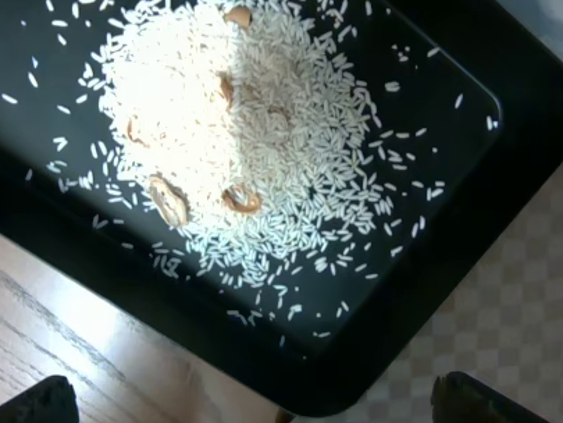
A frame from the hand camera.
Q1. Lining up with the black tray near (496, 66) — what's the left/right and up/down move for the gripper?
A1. Right 10.9cm; up 5.3cm.

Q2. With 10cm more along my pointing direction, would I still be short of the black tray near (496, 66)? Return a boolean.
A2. True

